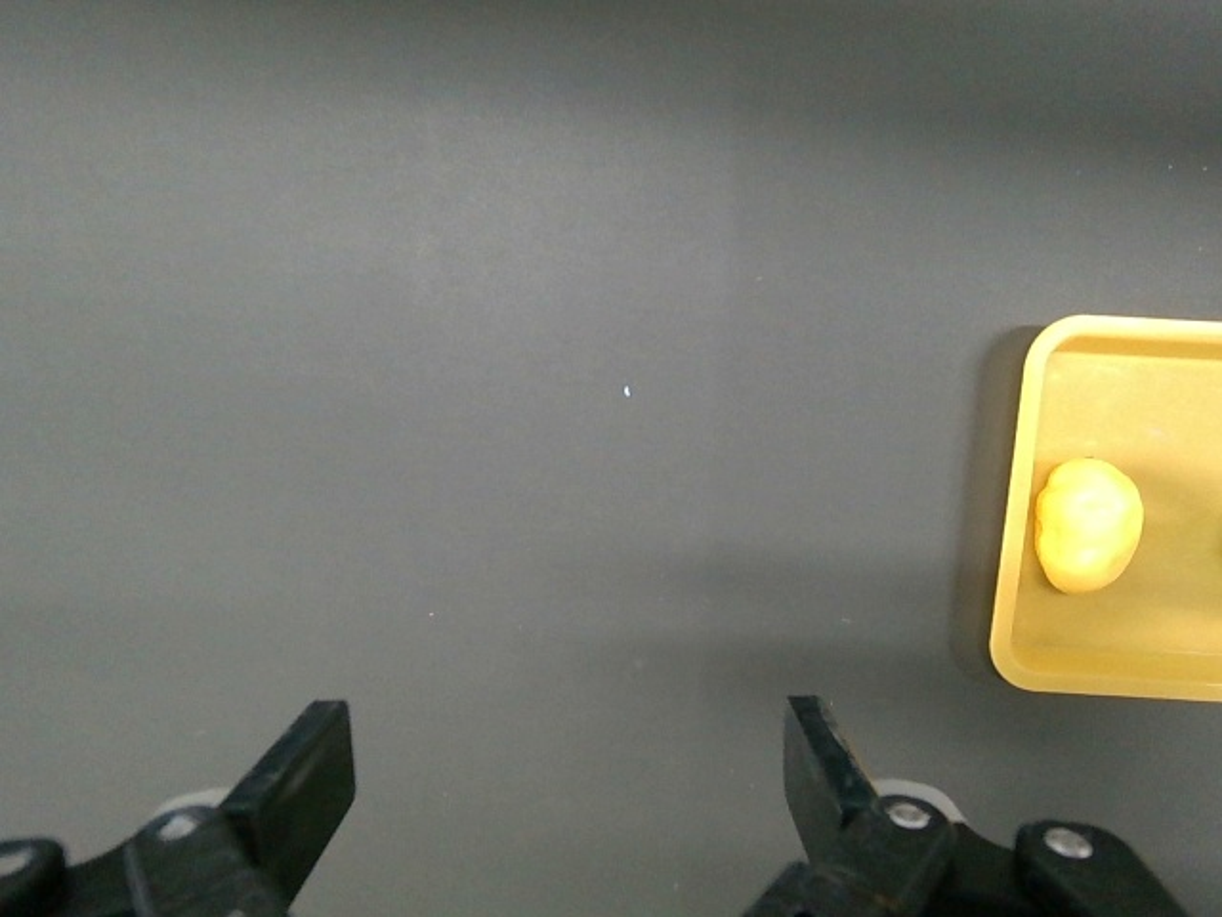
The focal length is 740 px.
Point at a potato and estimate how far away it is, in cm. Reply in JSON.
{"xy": [1089, 526], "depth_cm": 47.5}
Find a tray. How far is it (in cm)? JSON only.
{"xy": [1110, 661], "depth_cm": 53.8}
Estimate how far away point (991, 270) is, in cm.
51.3
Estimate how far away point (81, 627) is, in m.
0.562
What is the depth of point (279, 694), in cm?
56.7
